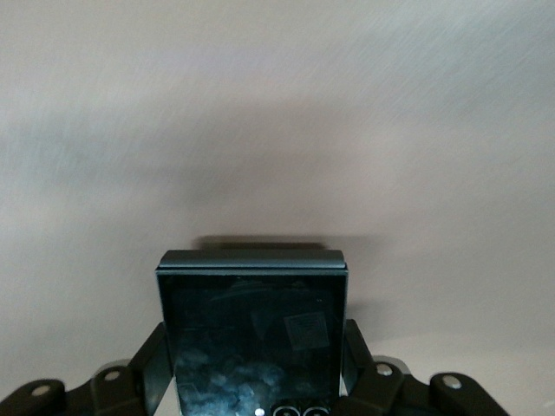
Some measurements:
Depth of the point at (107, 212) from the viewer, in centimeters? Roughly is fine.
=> 14 centimeters
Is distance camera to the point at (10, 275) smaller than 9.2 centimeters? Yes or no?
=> No
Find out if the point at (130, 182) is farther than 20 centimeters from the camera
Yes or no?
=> No
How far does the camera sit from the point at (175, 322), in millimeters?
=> 128 millimeters
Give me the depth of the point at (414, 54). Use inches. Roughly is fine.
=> 5 inches
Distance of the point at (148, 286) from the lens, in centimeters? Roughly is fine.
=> 15 centimeters
